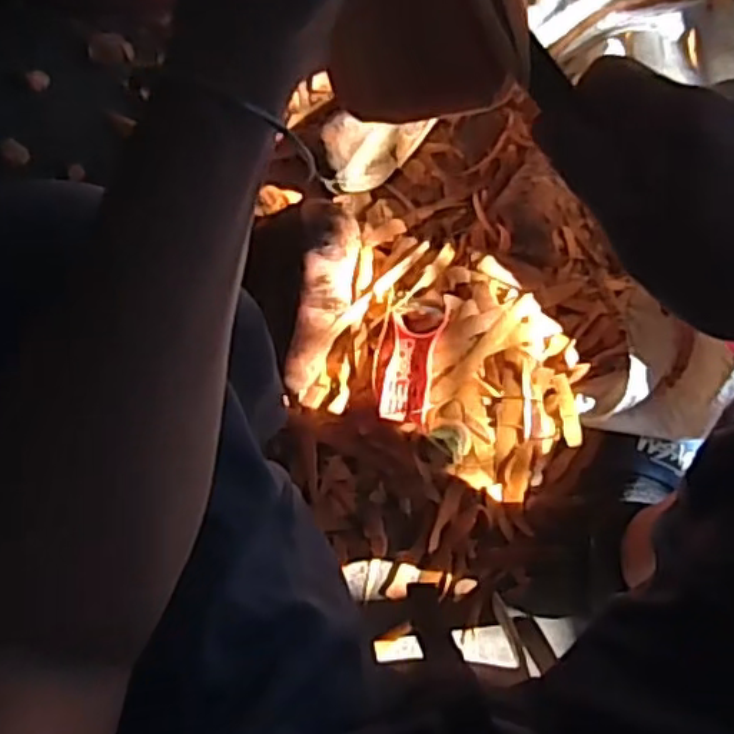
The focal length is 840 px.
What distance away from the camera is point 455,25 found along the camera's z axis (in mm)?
308

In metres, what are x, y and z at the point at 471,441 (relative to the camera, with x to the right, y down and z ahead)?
(0.108, 0.075, 0.843)

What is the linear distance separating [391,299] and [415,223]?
0.099 meters

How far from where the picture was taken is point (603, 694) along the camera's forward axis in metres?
0.450

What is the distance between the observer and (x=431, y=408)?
0.826 metres

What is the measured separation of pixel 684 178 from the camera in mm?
279

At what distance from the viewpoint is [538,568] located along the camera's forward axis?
86.4 cm

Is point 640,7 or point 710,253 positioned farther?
point 640,7

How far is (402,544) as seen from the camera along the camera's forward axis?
864mm

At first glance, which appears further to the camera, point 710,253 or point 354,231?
point 354,231

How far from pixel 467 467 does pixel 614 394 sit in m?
0.165

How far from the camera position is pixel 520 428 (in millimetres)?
833

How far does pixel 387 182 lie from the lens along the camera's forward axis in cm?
87.8

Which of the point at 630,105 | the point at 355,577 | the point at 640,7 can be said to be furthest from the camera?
the point at 355,577

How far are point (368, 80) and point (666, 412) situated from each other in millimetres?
591

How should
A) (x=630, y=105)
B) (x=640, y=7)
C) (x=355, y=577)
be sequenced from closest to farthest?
(x=630, y=105) < (x=640, y=7) < (x=355, y=577)

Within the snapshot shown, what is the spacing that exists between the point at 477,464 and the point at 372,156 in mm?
329

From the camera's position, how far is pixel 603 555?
33.29 inches

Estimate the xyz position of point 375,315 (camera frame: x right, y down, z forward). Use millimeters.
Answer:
(11, -50, 825)

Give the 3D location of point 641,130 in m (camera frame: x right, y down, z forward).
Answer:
(0.095, -0.081, 0.283)

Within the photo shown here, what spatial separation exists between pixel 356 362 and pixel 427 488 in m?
0.148

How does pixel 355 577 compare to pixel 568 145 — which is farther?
pixel 355 577

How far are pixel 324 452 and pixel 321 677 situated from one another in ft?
1.518
